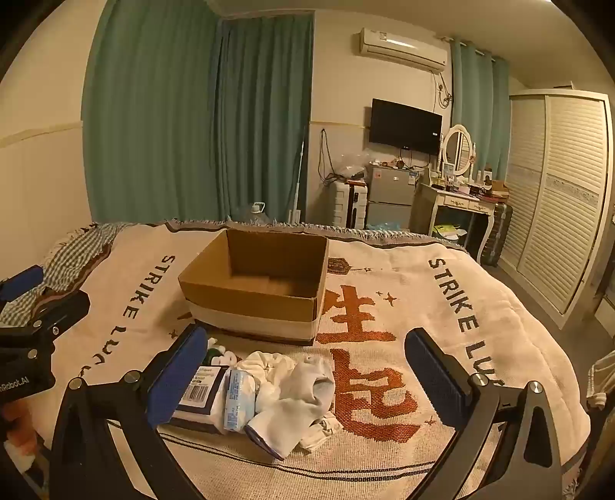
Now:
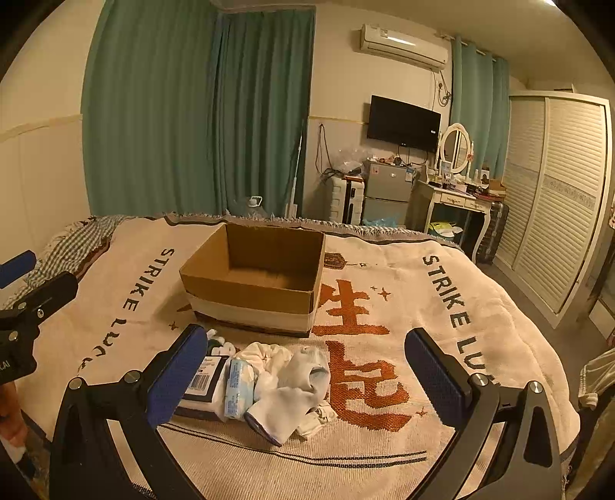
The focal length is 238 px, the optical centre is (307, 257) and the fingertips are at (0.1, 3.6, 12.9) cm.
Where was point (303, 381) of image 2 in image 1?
[306, 392]
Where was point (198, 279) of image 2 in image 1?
[198, 286]
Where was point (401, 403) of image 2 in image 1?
[409, 412]
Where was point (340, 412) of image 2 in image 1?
[345, 423]
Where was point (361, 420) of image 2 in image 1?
[368, 431]
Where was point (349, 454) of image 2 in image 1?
[355, 466]
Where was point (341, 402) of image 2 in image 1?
[346, 413]
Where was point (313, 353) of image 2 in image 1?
[317, 362]
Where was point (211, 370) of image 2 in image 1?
[211, 381]
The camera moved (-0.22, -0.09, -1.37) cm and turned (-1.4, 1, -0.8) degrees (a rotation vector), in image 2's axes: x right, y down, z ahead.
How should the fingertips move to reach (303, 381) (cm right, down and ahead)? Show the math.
Same point in image 1: (306, 392)
Lens distortion: too large to triangulate
Estimated depth ≈ 23.7 cm
Right of the camera ≈ -0.4 cm
Down from the camera ≈ 13.7 cm
From the fingertips = (right, down, depth) - fingertips = (-0.4, 13.7, 23.7) - (0.1, 3.6, 12.9) = (-0.5, 10.1, 10.8) cm
Between the fingers? no
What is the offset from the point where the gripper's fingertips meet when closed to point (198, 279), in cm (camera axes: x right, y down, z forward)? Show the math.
Same point in image 1: (198, 286)
Lens distortion: small
Corrected for the turn = (198, 286) rotated by (1.4, -1, 0.8) degrees = (193, 279)
Parallax in x = 193 - 198 = -5 px, too small to triangulate
Estimated depth ≈ 33.6 cm
Right of the camera ≈ -16.8 cm
Down from the camera ≈ 3.3 cm
From the fingertips = (right, down, depth) - fingertips = (-16.8, 3.3, 33.6) - (0.1, 3.6, 12.9) = (-16.9, -0.3, 20.7) cm
Between the fingers? no
